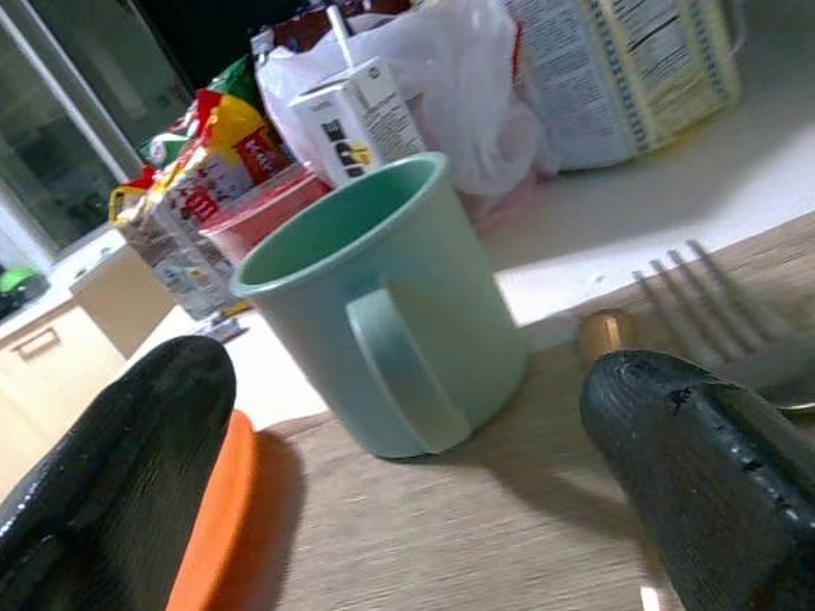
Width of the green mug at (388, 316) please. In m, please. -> 0.073 meters
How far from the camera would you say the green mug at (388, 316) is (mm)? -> 145 millimeters
